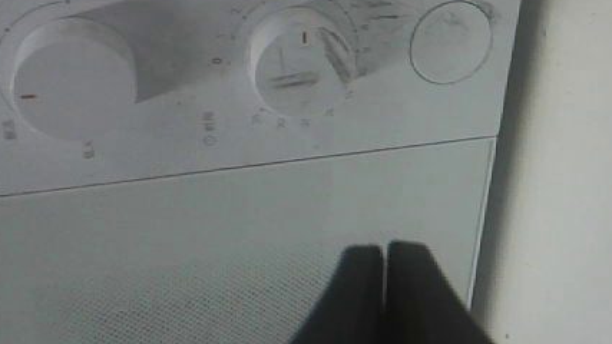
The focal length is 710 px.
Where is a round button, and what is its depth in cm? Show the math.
Pixel: (452, 39)
Edges: (450, 2), (450, 82)
Span in pixels = 82 - 2 = 80 px
Actual span ≈ 3.3 cm
Depth = focal length * actual span / span in pixels = 710 * 3.3 / 80 = 29.3 cm
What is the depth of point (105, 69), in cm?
22.8
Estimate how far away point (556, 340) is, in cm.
30.6
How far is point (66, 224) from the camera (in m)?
0.266
